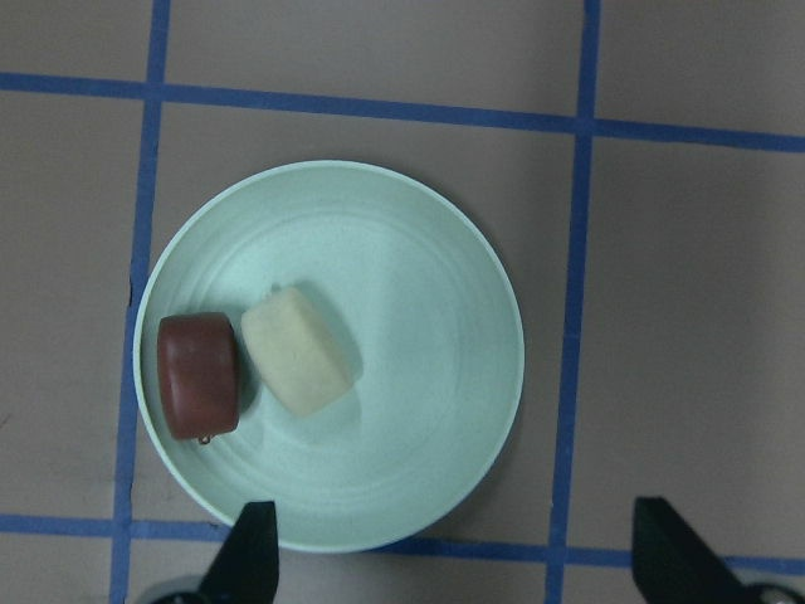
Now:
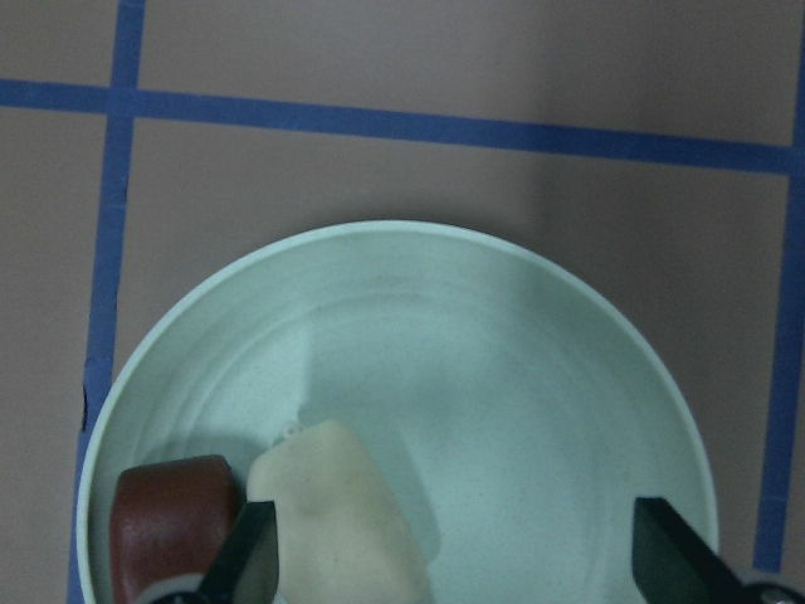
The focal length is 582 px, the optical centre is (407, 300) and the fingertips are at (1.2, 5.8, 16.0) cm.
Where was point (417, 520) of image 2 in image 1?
[347, 352]
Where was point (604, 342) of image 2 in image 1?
[459, 236]
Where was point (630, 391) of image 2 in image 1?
[476, 268]
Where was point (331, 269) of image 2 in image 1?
[290, 194]
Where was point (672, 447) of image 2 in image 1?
[501, 301]
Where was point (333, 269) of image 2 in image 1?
[291, 194]
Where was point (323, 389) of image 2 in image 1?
[287, 272]
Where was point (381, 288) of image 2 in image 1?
[323, 207]
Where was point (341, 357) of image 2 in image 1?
[298, 252]
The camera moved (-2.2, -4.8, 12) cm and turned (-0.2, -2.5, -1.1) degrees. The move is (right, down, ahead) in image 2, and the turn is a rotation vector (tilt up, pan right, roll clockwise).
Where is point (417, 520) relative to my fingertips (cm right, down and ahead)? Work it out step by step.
Same point in image 1: (347, 352)
Lens distortion: small
Without the rotation = (347, 352) rotated by (0.2, 2.5, 1.1) degrees = (372, 349)
Parallax in y = 349 - 520 = -171 px
Pixels from centre = 349 - 300 = 49 px
Depth = (focal length · move down - pixels from centre · move ahead) / parallax = (582 · (-4.8) - 49 · 12) / (-171) = (-2793.6 - 588) / (-171) = -3381.6 / (-171) = 19.8 cm
Right of the camera = (x - centre x) · depth / focal length = (417 - 407) · 19.8 / 582 = 0.3 cm
Down from the camera = (y - centre y) · depth / focal length = (520 - 300) · 19.8 / 582 = 7.5 cm
From the fingertips = (right, down, depth) - fingertips = (0.3, 7.5, 19.8) - (1.2, 5.8, 16.0) = (-0.9, 1.7, 3.8) cm
Between the fingers? no
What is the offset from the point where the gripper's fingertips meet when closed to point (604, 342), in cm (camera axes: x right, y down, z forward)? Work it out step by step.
Same point in image 1: (459, 236)
Lens distortion: small
Without the rotation = (459, 236) rotated by (0.2, 2.5, 1.1) degrees = (486, 235)
Parallax in x = 486 - 604 = -118 px
Pixels from centre = 486 - 407 = 79 px
Depth = (focal length · move right - pixels from centre · move ahead) / parallax = (582 · (-2.2) - 79 · 12) / (-118) = (-1280.4 - 948) / (-118) = -2228.4 / (-118) = 18.9 cm
Right of the camera = (x - centre x) · depth / focal length = (604 - 407) · 18.9 / 582 = 6.4 cm
Down from the camera = (y - centre y) · depth / focal length = (342 - 300) · 18.9 / 582 = 1.4 cm
From the fingertips = (right, down, depth) - fingertips = (6.4, 1.4, 18.9) - (1.2, 5.8, 16.0) = (5.2, -4.4, 2.9) cm
Between the fingers? no
